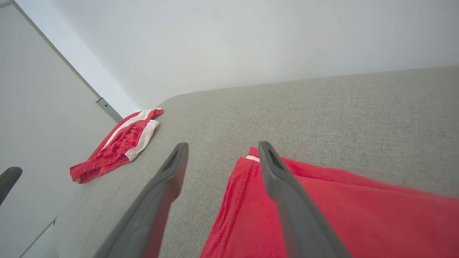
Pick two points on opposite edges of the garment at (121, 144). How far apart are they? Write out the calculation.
True size ≈ 27.2 cm
Edge pixels: (80, 183), (161, 108)
Size in pixels = √((161 − 80)² + (183 − 108)²) = 110 px
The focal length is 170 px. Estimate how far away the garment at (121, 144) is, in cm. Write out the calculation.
Distance from the camera = focal length × true size ÷ size in pixels = 170 × 27.2 ÷ 110 = 42.0 cm
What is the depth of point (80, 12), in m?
0.74
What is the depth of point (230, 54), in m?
0.55
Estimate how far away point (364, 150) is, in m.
0.18
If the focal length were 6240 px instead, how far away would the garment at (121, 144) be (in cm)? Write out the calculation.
Distance from the camera = focal length × true size ÷ size in pixels = 6240 × 27.2 ÷ 110 = 1543.0 cm
